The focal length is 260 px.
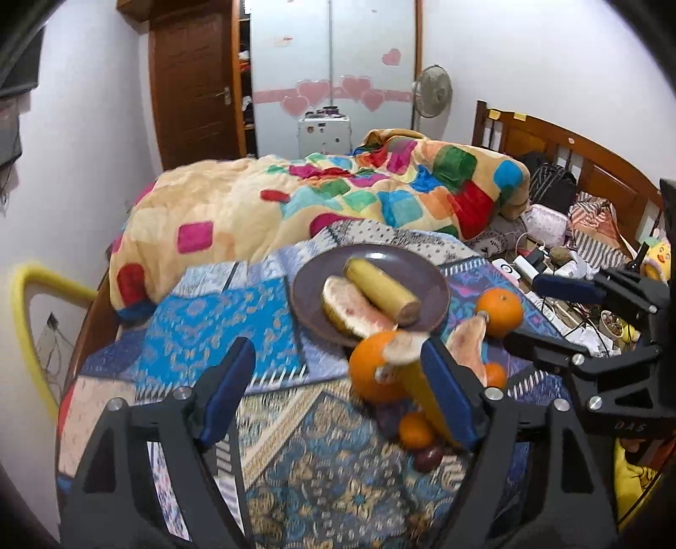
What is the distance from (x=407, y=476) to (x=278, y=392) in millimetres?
141

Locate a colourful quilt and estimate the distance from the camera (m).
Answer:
(338, 199), 0.659 m

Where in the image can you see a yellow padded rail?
[25,321]

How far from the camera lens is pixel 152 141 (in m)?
1.854

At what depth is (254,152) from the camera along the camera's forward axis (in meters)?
1.890

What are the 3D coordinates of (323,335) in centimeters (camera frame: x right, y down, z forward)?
(-1.5, 6.3, 25.2)

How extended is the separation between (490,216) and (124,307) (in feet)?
3.284

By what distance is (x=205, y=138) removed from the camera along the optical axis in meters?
2.063

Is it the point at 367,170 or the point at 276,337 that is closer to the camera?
the point at 276,337

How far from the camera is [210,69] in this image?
164.9 cm

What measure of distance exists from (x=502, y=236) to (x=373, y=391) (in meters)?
0.733

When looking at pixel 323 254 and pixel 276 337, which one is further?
pixel 323 254

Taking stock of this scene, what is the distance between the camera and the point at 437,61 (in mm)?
1481

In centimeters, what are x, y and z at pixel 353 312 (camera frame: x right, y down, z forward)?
(1.5, 4.2, 26.7)

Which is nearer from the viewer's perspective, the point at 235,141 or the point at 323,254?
the point at 323,254

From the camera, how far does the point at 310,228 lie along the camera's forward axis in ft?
1.692

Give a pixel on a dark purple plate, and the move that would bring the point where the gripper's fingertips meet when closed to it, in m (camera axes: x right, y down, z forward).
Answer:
[440,292], offset (0.126, -0.010, 0.175)

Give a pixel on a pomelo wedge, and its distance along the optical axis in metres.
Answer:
(351, 313), 0.265 metres

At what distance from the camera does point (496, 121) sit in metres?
1.217

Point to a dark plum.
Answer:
(427,458)

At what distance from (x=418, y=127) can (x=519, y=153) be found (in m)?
0.994

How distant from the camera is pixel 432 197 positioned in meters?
0.666

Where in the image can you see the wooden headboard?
(592, 161)
